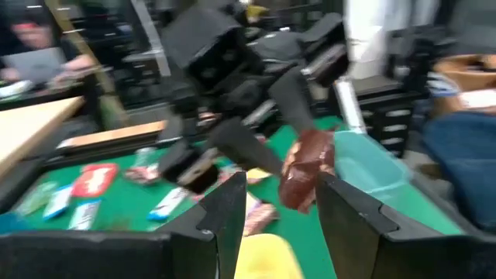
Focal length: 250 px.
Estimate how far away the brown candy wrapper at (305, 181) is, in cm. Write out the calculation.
Actual size: about 4.3 cm
Edges: (300, 211), (316, 130)
Size in the image = sqrt((316 - 300)^2 + (211 - 130)^2) = 83 px
Depth = focal length * actual size / size in the image = 250 * 4.3 / 83 = 13.0 cm
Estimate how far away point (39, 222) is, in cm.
43.9
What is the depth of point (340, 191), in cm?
8.4
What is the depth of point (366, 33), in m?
3.057
